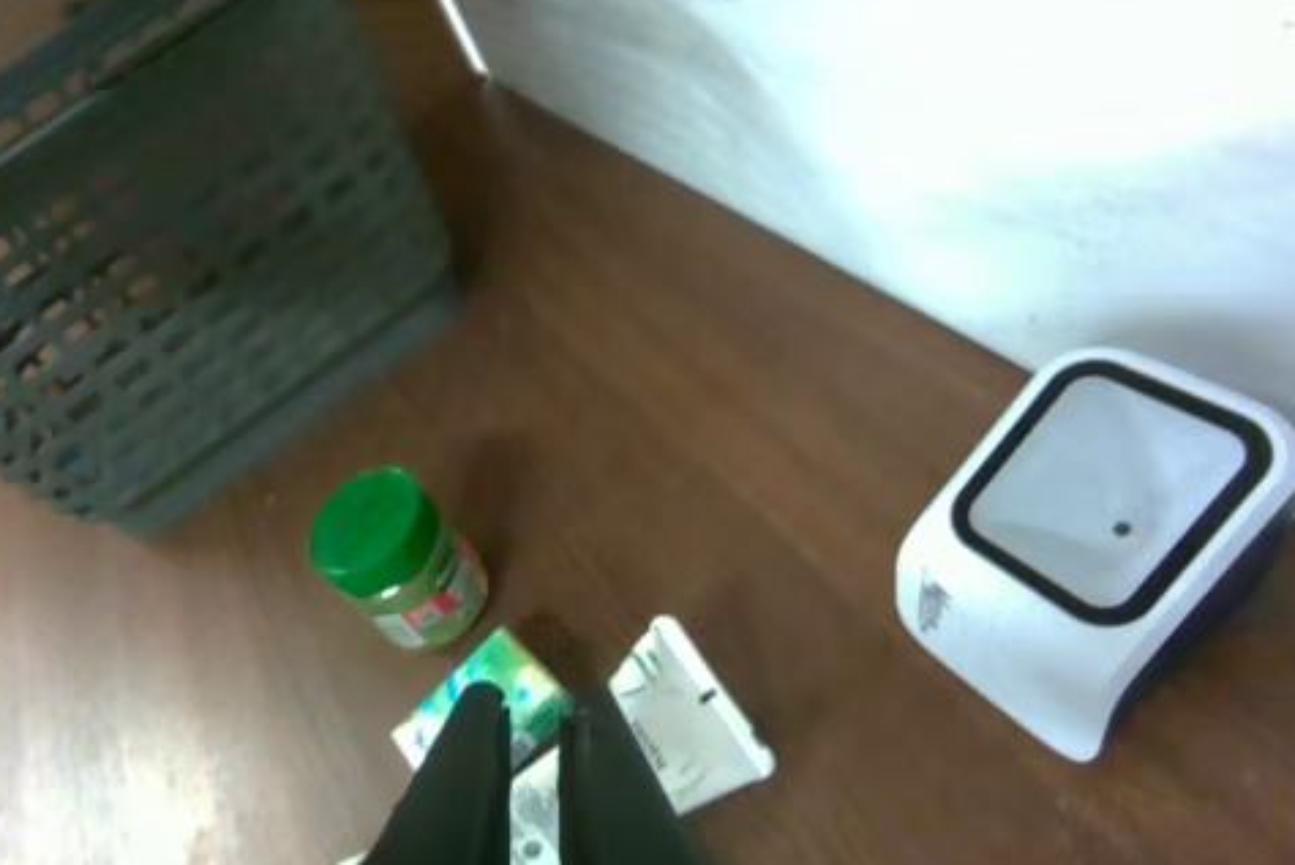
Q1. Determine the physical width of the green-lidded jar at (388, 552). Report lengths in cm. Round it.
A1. I'd put it at 6 cm.

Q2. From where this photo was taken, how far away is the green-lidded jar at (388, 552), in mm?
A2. Somewhere near 428 mm.

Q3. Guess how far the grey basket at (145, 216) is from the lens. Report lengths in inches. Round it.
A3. It's 21 in away.

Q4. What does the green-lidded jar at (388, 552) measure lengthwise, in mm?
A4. 100 mm, roughly.

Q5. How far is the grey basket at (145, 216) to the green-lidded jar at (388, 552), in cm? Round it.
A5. Roughly 26 cm.

